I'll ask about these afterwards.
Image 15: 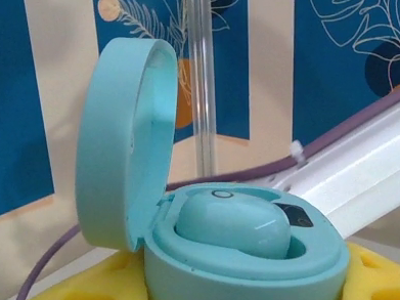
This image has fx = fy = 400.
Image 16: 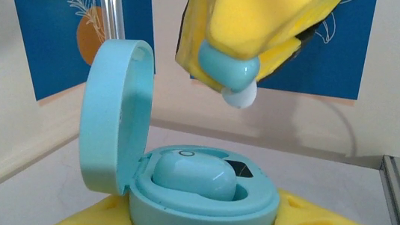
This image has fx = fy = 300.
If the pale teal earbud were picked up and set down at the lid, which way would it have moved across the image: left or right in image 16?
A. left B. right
A. left
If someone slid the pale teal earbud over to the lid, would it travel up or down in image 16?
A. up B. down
A. up
